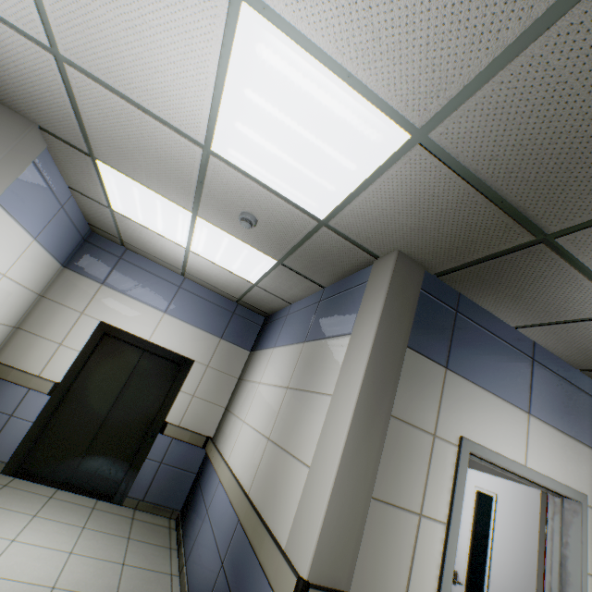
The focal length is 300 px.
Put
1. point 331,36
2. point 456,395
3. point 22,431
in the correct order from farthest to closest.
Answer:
point 22,431
point 456,395
point 331,36

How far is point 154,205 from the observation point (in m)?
3.14

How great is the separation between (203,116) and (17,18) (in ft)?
3.74

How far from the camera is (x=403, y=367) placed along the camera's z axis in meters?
2.13

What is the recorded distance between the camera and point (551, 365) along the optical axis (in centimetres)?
283

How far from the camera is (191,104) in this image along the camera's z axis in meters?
1.80

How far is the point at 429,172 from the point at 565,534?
3251 mm

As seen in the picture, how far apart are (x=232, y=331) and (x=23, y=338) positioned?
285 centimetres

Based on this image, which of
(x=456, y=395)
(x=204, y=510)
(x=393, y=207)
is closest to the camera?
(x=393, y=207)

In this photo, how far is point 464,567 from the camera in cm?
314

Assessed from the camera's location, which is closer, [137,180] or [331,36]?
[331,36]

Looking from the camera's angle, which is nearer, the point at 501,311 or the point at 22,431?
the point at 501,311

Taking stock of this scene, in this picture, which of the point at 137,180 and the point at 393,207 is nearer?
the point at 393,207

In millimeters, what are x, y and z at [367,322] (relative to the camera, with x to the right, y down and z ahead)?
(532, 196, 2197)

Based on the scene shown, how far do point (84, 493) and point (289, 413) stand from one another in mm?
3408

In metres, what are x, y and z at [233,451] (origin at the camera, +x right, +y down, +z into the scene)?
(-0.74, 1.85, 3.52)

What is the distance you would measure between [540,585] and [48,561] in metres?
4.26

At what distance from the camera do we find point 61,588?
94.8 inches

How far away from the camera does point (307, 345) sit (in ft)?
10.1

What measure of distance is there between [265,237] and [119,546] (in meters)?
3.68

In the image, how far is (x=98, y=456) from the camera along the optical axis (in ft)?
13.7

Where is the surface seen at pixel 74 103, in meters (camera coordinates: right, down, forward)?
(-1.64, -1.43, 2.19)

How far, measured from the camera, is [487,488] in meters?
3.27
